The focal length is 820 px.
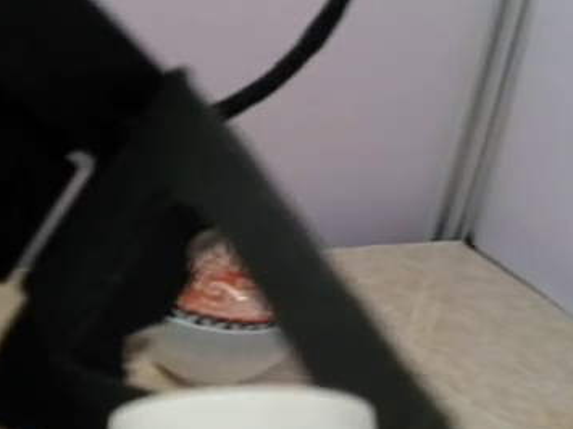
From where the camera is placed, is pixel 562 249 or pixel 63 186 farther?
pixel 562 249

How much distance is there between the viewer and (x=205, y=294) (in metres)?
0.577

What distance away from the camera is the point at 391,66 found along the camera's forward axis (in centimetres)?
82.8

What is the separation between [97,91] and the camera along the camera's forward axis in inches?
5.03

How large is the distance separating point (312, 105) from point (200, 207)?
680 mm

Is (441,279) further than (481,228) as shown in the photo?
No

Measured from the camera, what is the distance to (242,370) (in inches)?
20.16

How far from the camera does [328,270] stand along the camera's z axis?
0.360 feet

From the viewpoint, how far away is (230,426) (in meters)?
0.072

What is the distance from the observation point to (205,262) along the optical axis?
0.585 m

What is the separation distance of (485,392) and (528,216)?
0.316 metres

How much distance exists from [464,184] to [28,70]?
0.849 m

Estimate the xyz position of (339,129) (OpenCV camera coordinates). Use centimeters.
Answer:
(5.3, -8.5, 82.4)

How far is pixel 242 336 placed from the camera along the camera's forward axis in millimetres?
491

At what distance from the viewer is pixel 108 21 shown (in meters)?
0.124

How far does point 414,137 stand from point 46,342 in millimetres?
784

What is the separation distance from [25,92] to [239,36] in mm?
618

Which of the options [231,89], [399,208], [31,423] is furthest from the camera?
[399,208]

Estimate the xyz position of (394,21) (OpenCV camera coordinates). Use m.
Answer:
(0.107, -0.190, 0.805)

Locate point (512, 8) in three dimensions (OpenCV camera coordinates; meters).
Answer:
(0.241, -0.220, 0.859)

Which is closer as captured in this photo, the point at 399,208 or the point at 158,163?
the point at 158,163

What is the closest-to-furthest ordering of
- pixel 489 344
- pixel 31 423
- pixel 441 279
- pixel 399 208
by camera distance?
pixel 31 423 < pixel 489 344 < pixel 441 279 < pixel 399 208

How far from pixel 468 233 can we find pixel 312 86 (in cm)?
29.2
